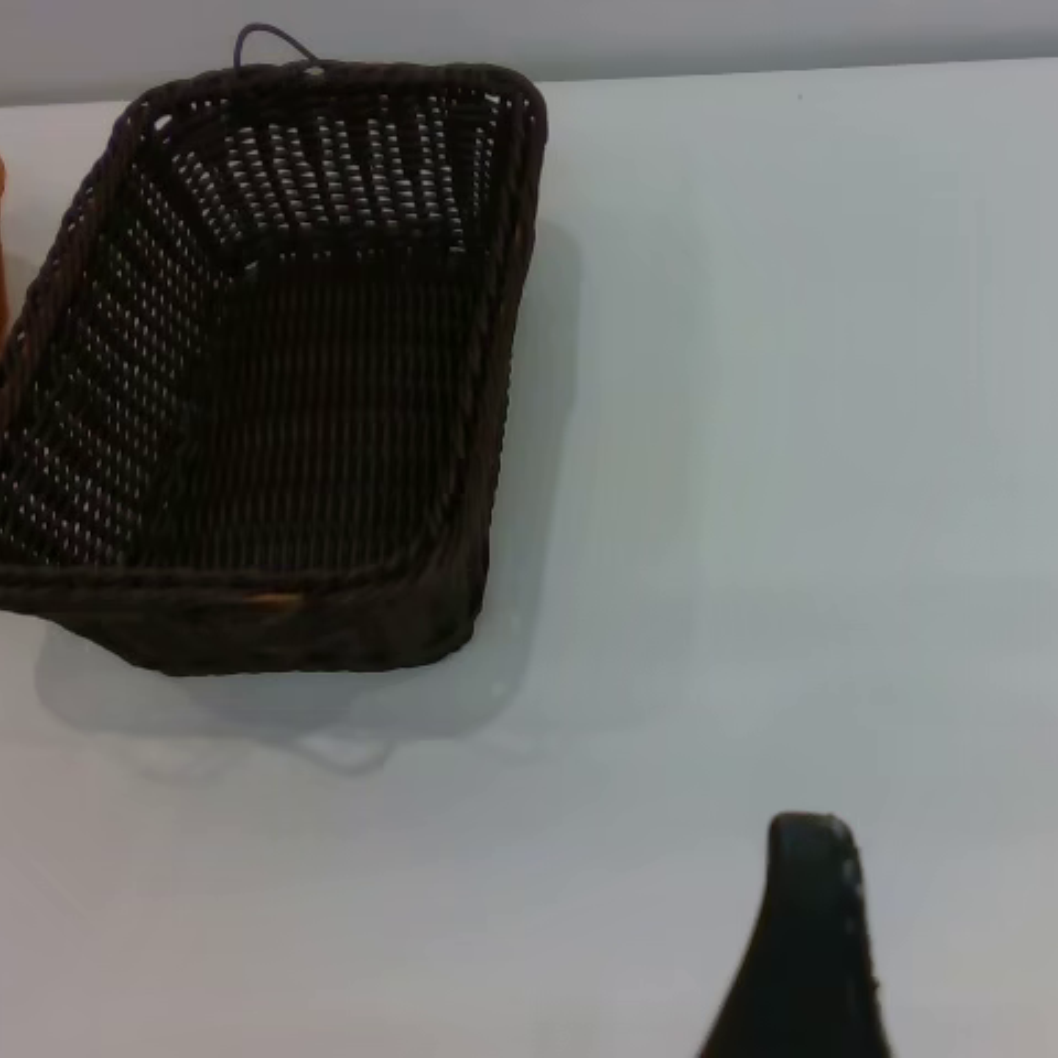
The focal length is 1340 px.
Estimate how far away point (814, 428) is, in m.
0.594
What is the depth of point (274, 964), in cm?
47.4
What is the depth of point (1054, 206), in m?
0.663
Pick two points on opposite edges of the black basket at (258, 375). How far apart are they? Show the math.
Real size ~ 19.8 cm
Opposite edges: (15, 321), (509, 391)
Size in the image = sqrt((509 - 15)**2 + (391 - 321)**2) = 499 px
